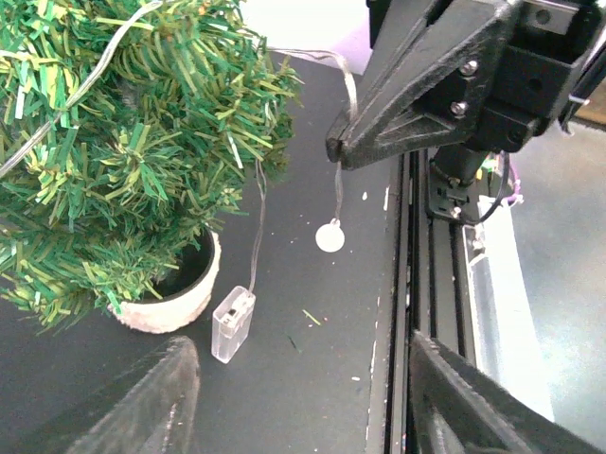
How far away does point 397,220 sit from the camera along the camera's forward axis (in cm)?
47.4

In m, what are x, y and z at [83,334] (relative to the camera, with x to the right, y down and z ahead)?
(-0.187, 0.089, 0.313)

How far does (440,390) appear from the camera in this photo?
0.074m

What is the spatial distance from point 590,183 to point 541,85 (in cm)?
59.5

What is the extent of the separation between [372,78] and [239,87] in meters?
0.063

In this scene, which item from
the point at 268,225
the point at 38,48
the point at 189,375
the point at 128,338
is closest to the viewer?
the point at 189,375

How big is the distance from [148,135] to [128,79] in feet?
0.107

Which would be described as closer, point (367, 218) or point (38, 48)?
point (38, 48)

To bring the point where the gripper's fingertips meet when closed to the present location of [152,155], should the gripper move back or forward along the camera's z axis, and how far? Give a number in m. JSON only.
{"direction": "forward", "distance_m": 0.061}

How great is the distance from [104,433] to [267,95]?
159 mm

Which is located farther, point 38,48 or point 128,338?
point 128,338

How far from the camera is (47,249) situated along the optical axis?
0.176m

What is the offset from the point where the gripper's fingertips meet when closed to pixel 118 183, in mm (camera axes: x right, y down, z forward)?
(-75, -52, 53)

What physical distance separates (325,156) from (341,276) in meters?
0.201

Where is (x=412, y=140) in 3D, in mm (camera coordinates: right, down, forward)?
(47, -39, 163)

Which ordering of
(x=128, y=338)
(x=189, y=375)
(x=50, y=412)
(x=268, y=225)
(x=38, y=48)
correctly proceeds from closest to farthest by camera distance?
1. (x=189, y=375)
2. (x=38, y=48)
3. (x=50, y=412)
4. (x=128, y=338)
5. (x=268, y=225)

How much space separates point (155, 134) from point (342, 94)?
545mm

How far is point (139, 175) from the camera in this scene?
15.4 cm

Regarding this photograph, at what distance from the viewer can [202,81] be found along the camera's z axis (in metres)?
0.151

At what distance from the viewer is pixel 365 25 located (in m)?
0.711

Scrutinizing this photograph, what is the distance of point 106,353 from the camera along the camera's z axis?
0.306 m

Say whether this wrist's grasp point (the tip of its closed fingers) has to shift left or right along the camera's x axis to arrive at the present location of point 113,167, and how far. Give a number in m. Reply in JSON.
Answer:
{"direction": "left", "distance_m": 0.077}

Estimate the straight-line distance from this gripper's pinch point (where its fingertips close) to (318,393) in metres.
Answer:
0.246

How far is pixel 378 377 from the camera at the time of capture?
33.6 centimetres

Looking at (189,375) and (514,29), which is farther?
(514,29)

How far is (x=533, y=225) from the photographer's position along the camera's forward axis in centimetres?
51.1

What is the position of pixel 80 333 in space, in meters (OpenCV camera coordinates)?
(-0.190, 0.088, 0.313)
